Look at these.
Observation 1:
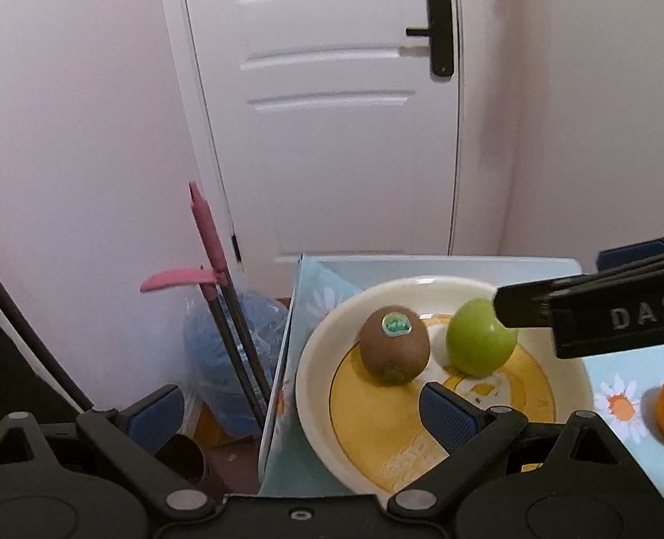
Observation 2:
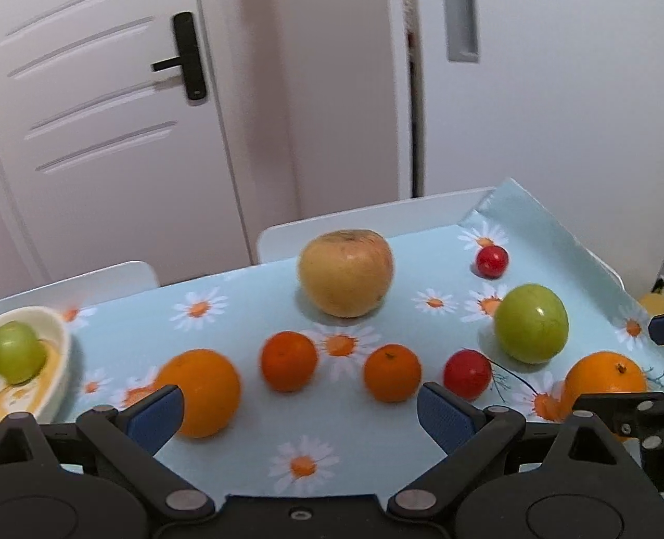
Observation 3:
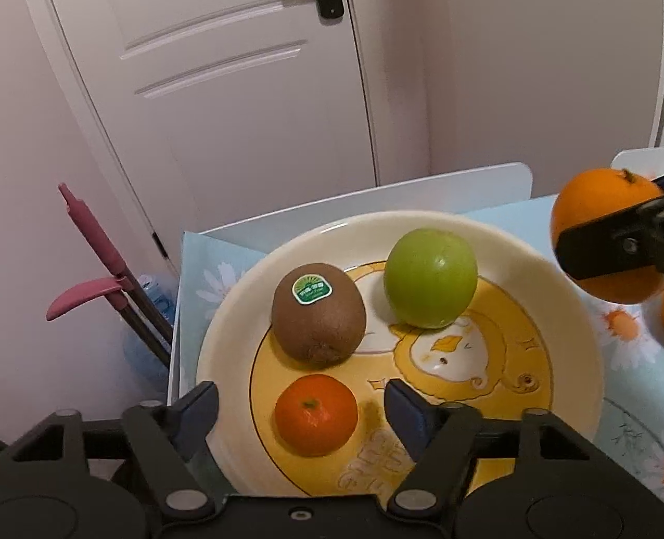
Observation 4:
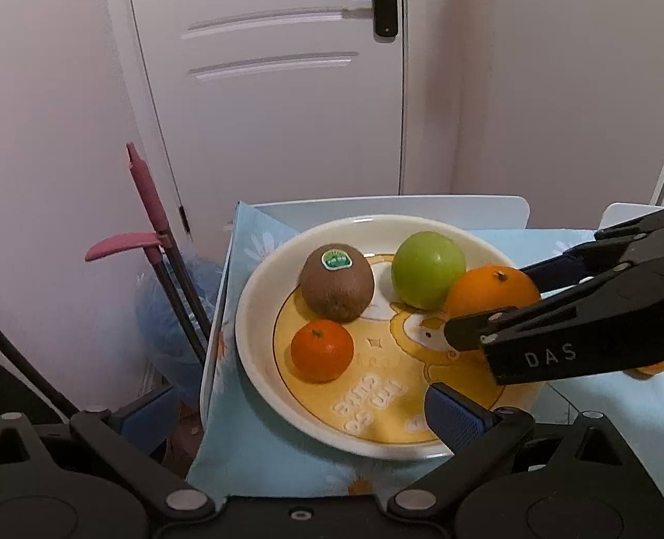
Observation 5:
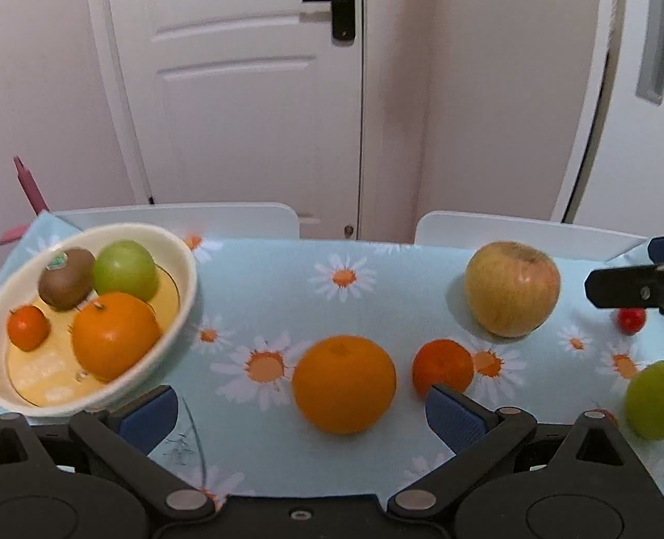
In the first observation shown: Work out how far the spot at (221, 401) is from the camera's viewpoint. 92.6 cm
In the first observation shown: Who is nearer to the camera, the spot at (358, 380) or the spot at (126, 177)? the spot at (358, 380)
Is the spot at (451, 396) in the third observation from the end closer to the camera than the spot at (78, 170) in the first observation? yes
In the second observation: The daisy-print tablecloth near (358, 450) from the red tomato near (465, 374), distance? 7.9 cm
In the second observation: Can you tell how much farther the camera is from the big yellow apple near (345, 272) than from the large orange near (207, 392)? 6.7 cm
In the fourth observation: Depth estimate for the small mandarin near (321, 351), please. 21.5 cm
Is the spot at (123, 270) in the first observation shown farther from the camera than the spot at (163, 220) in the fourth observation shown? yes
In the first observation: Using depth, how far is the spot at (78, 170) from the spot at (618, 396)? 87.0 cm
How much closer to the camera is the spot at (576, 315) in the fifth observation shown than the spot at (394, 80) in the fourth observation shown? 77.7 cm
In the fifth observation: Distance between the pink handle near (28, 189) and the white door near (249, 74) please 80.8 cm
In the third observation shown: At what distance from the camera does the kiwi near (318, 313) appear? 18.8 cm
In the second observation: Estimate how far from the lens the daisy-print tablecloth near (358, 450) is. 20.9 cm
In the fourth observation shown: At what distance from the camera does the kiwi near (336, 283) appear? 24.8 cm
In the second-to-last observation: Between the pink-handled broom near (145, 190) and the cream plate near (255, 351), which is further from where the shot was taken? the pink-handled broom
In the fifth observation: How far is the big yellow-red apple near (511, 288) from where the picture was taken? 23.8 cm
